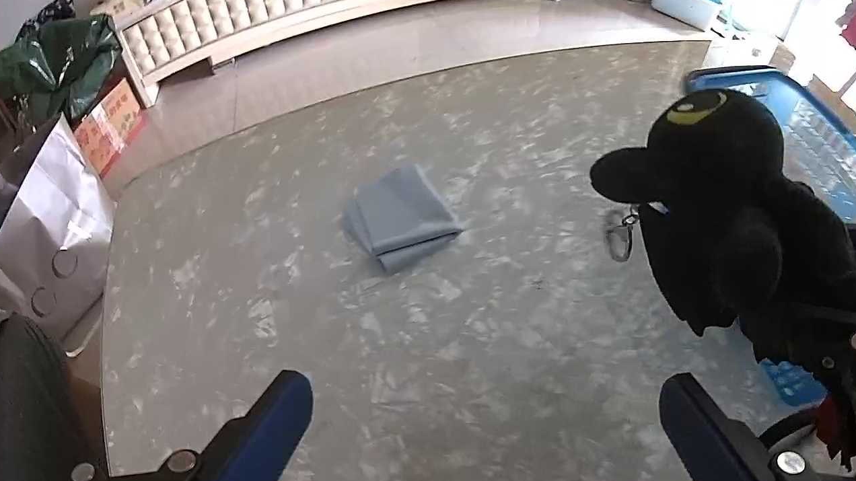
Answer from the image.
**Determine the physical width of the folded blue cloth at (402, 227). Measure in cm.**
7.4 centimetres

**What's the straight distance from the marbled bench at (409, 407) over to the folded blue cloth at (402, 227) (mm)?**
133 millimetres

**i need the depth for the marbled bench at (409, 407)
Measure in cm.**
24.4 centimetres

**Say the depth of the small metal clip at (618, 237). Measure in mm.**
323 millimetres

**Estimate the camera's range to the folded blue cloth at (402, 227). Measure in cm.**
30.7 centimetres

